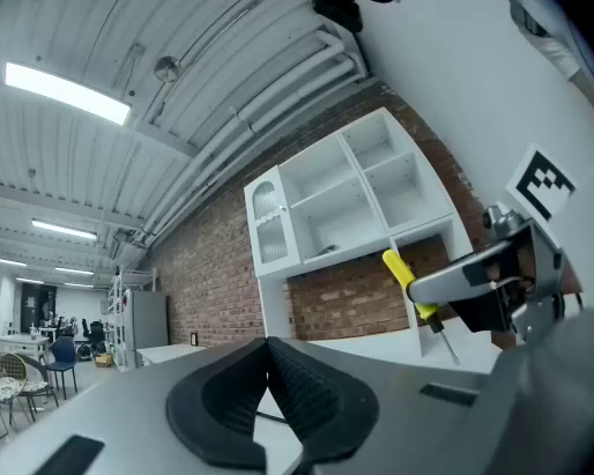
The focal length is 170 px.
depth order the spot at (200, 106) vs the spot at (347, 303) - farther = the spot at (200, 106)
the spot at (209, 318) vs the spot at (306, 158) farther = the spot at (209, 318)
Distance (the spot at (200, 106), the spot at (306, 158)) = 1.310 meters
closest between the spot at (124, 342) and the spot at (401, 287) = the spot at (401, 287)
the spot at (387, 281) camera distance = 0.936 meters
